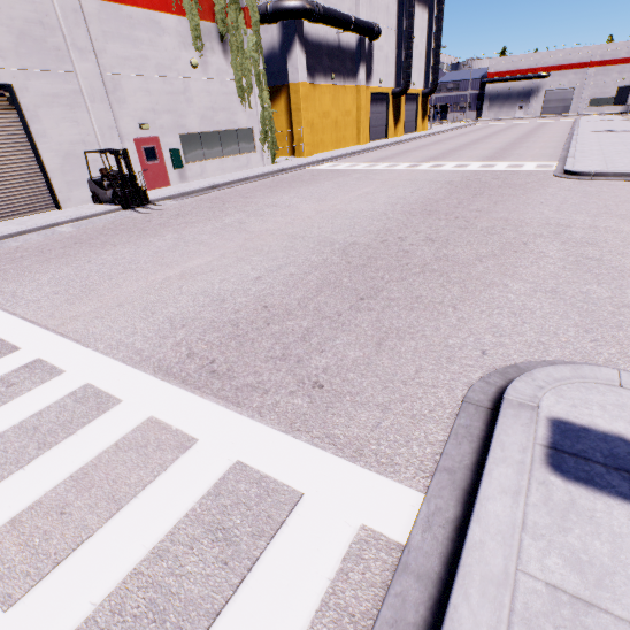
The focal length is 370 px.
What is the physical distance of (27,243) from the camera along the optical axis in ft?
40.5

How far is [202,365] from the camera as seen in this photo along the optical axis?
210 inches

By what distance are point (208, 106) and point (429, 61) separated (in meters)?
39.4

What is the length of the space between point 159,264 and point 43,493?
670cm

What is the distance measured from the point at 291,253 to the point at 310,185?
10.5m

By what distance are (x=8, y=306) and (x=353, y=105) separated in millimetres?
34761

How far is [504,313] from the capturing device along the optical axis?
19.8 feet

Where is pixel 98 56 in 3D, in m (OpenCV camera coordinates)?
(-9.13, -10.86, 16.00)

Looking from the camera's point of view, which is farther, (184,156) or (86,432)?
(184,156)

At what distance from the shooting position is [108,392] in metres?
4.93

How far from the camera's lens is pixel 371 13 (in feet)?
113

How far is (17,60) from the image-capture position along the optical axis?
13836 millimetres

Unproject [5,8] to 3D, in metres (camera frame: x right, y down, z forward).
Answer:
(-10.78, -10.64, 13.31)

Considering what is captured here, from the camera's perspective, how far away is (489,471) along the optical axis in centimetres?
308

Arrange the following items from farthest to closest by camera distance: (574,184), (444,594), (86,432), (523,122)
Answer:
(523,122), (574,184), (86,432), (444,594)

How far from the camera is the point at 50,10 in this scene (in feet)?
47.1

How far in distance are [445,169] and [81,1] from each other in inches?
707

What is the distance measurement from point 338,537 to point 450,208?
11880mm

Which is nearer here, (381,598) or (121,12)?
(381,598)

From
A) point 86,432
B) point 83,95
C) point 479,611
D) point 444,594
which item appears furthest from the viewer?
point 83,95

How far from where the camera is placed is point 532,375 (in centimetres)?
415

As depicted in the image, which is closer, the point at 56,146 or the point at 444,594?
the point at 444,594

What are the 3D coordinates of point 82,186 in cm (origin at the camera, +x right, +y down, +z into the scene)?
(-1013, -556, 1638)
